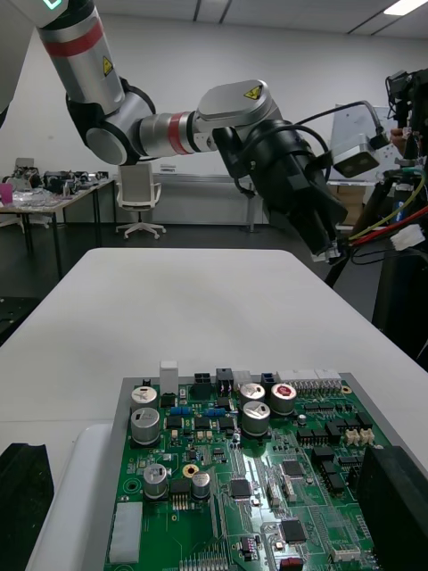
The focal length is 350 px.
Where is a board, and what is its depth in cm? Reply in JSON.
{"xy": [182, 532], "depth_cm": 16.9}
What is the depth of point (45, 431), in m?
0.411
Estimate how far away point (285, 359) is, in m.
0.586
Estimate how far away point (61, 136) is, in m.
4.837
